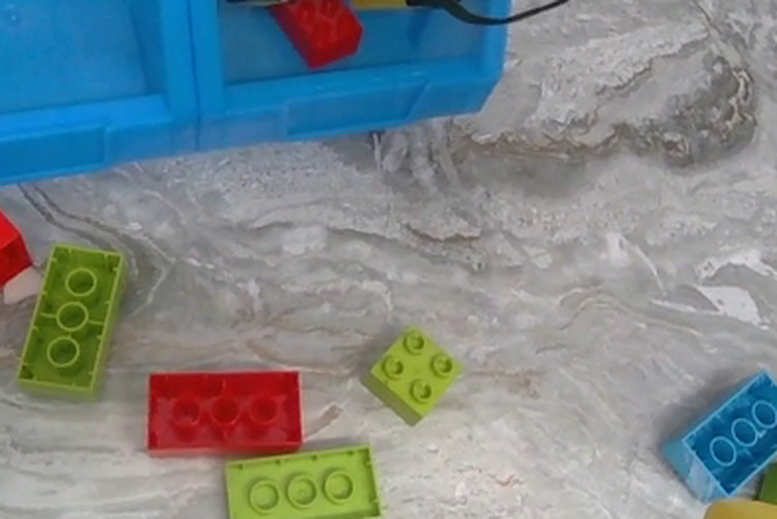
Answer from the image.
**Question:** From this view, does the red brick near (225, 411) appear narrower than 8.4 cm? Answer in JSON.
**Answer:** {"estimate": true}

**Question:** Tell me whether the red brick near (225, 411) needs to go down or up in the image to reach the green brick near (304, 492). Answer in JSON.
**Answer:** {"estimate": "down"}

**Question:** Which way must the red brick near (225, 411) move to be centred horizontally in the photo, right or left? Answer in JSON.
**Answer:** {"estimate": "right"}

